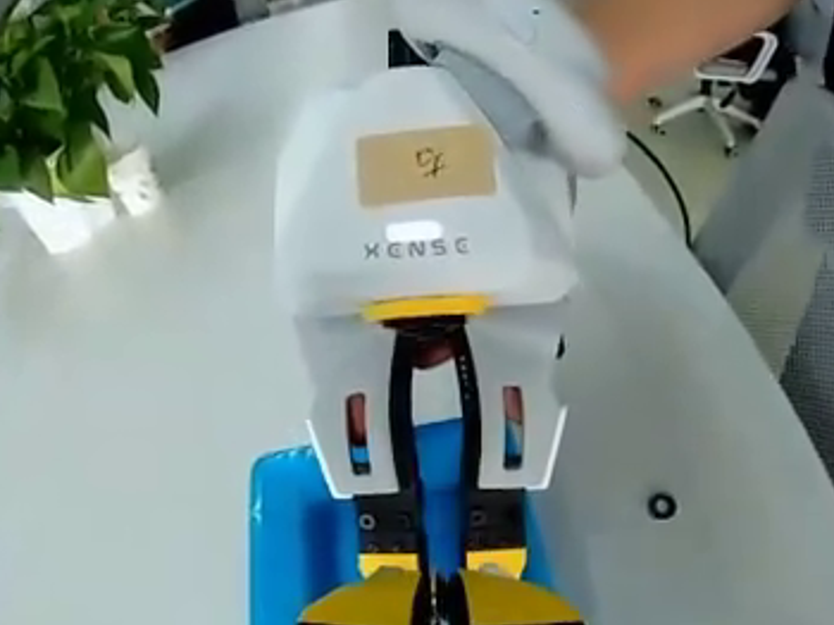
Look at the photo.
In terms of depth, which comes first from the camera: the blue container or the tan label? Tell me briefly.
the tan label
